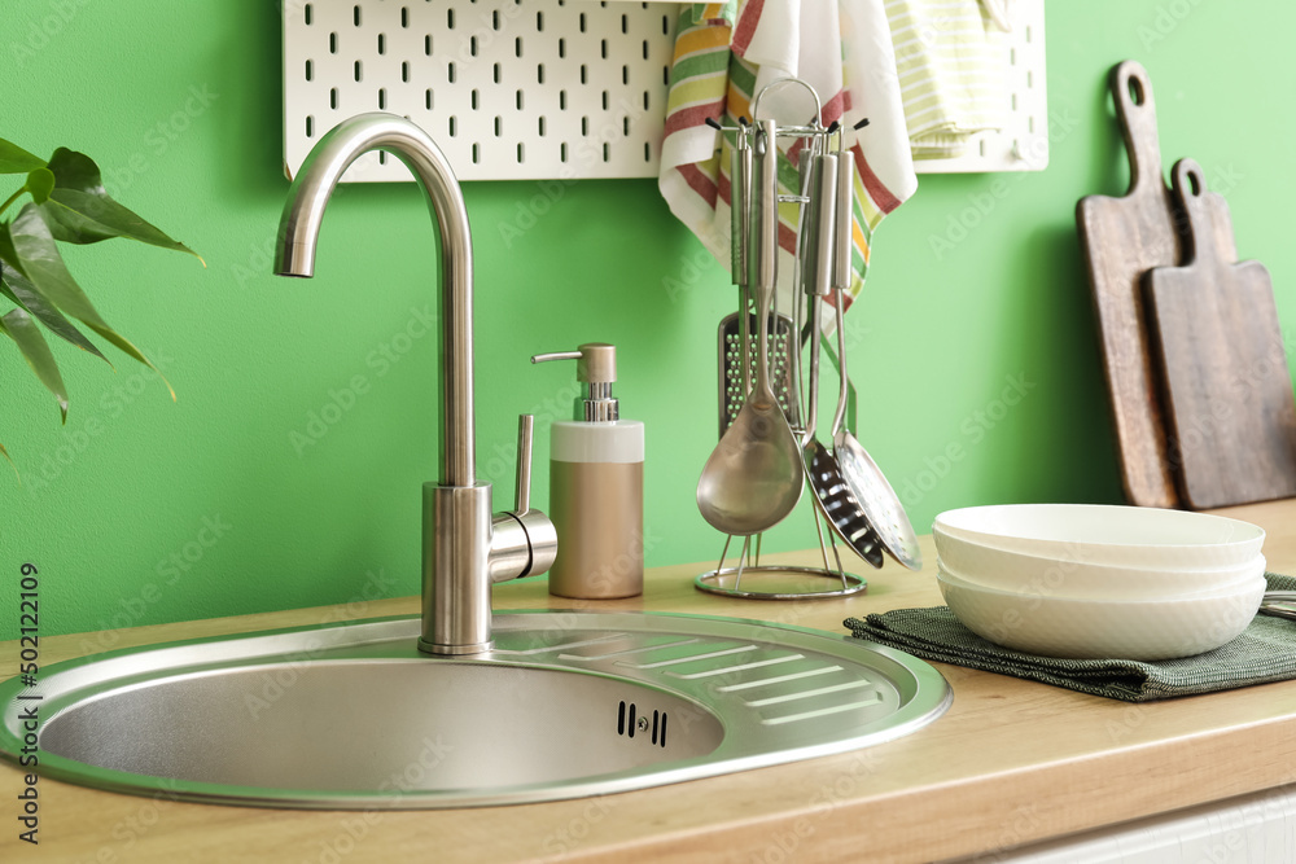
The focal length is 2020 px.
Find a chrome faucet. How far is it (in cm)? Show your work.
Position in the image: (458, 490)
Opposite edges: (360, 117), (489, 649)
Span in the image = √((489 − 360)² + (649 − 117)²) = 547 px
Real span ≈ 33.8 cm
Depth = focal length × real span ÷ span in the image = 2020 × 33.8 ÷ 547 = 124.8 cm
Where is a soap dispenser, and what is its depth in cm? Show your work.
Position in the image: (596, 487)
Opposite edges: (591, 342), (601, 599)
Span in the image = √((601 − 591)² + (599 − 342)²) = 257 px
Real span ≈ 17.5 cm
Depth = focal length × real span ÷ span in the image = 2020 × 17.5 ÷ 257 = 137.5 cm
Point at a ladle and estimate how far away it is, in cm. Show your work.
Position in the image: (760, 428)
Opposite edges: (748, 533), (771, 121)
Span in the image = √((771 − 748)² + (533 − 121)²) = 413 px
Real span ≈ 28.5 cm
Depth = focal length × real span ÷ span in the image = 2020 × 28.5 ÷ 413 = 139.4 cm
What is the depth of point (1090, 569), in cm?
118.6
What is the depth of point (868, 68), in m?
1.472
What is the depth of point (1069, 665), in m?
1.176
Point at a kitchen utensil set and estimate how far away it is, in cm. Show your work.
Position in the image: (773, 413)
Opposite edges: (784, 79), (800, 596)
Span in the image = √((800 − 784)² + (596 − 79)²) = 517 px
Real span ≈ 36.2 cm
Depth = focal length × real span ÷ span in the image = 2020 × 36.2 ÷ 517 = 141.4 cm
